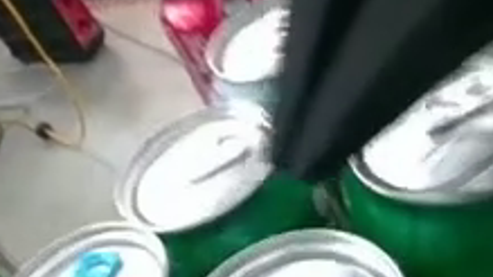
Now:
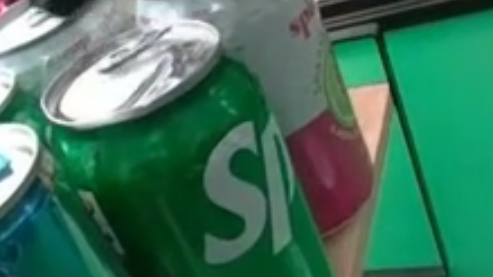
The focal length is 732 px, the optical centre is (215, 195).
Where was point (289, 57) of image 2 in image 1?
out of view
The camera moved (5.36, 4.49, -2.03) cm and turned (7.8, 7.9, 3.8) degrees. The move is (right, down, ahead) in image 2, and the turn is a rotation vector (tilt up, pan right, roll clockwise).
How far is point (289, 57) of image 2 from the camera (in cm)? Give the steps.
Match in image 1: out of view, so can't triangulate
Depth ≈ 24.8 cm
